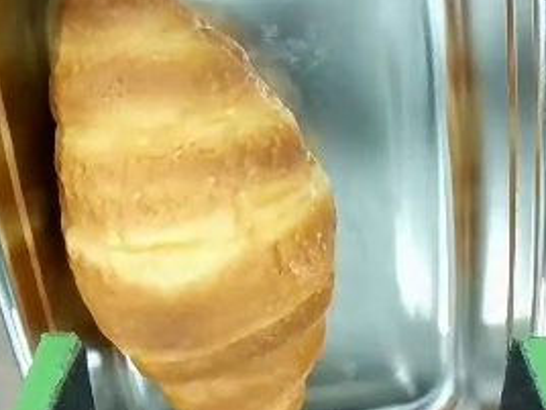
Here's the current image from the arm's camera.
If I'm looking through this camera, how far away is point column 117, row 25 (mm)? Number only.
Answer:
165
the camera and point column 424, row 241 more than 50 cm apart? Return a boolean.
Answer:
false
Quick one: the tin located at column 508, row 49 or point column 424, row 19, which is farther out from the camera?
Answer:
point column 424, row 19
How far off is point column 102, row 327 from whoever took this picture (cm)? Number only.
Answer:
18.0
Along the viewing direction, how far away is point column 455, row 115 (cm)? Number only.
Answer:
19.6
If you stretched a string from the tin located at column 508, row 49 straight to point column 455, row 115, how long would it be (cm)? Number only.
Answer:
3.9
